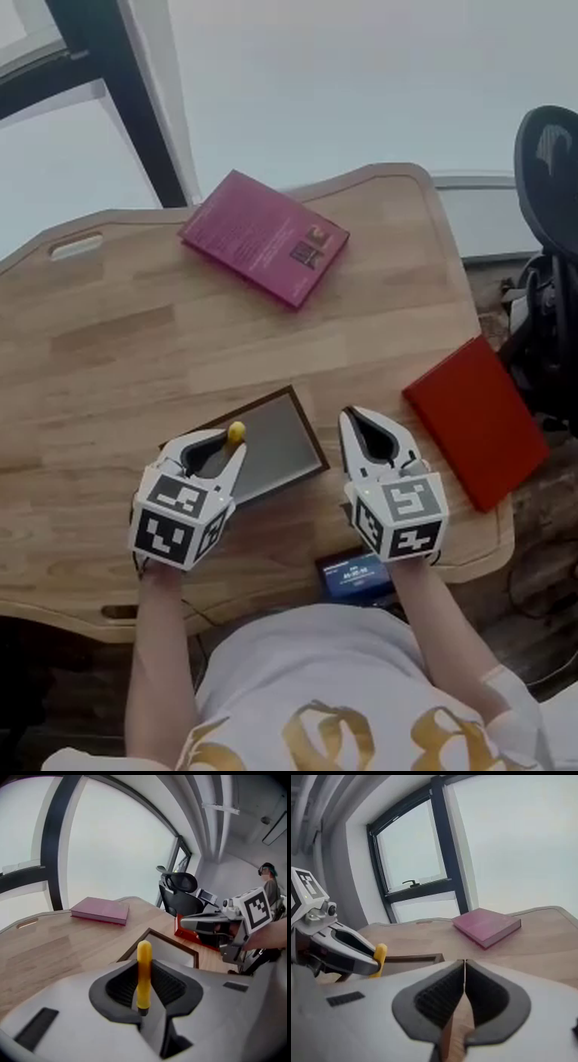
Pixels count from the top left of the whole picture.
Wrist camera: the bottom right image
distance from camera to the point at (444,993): 8 centimeters
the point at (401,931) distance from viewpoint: 65 centimeters
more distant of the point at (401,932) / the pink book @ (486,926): the point at (401,932)
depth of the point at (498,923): 33 centimeters
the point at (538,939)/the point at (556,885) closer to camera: the point at (538,939)
